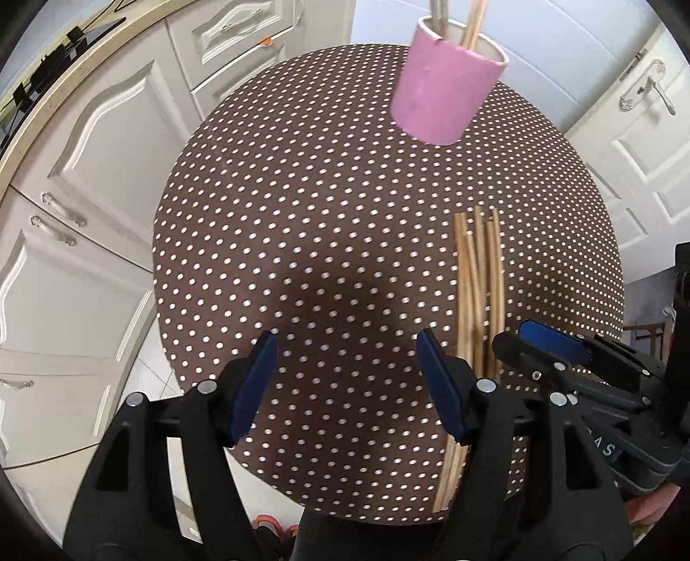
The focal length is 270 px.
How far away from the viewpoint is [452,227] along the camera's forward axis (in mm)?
204

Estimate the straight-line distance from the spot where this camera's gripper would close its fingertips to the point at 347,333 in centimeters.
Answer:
4.5

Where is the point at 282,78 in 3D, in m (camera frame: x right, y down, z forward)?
(-0.072, -0.212, 0.237)

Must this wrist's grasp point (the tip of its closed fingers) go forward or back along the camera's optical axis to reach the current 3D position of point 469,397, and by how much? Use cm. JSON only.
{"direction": "back", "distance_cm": 6.1}

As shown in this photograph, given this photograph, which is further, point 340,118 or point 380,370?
point 340,118

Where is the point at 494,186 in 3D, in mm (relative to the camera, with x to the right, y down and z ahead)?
(145, -79, 223)

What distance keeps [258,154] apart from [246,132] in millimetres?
33

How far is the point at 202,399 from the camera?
0.07 m

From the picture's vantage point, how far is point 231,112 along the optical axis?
0.22 metres

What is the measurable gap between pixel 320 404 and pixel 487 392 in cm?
12.2

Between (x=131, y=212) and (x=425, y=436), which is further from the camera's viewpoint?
(x=131, y=212)

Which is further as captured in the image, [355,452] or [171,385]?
[171,385]

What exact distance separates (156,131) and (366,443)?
0.65 m

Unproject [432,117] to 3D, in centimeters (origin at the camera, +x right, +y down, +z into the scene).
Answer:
(7.4, -13.0, 19.7)

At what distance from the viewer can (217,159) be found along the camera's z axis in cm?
20.0

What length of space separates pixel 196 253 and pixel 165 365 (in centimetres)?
84.4

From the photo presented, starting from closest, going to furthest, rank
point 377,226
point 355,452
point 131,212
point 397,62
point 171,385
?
1. point 355,452
2. point 377,226
3. point 397,62
4. point 131,212
5. point 171,385

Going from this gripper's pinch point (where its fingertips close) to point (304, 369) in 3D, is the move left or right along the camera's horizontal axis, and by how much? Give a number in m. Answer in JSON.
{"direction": "left", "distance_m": 0.028}

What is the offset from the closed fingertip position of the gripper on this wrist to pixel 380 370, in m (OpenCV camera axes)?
(0.023, 0.034, 0.039)

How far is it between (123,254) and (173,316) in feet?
1.82

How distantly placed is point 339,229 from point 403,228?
0.05 meters

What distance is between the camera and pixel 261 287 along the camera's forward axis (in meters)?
0.18

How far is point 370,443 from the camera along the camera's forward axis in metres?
0.16

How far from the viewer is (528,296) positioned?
0.20 metres

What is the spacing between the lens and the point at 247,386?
79 millimetres

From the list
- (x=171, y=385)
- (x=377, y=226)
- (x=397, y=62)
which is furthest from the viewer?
(x=171, y=385)

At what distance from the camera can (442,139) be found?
0.22m
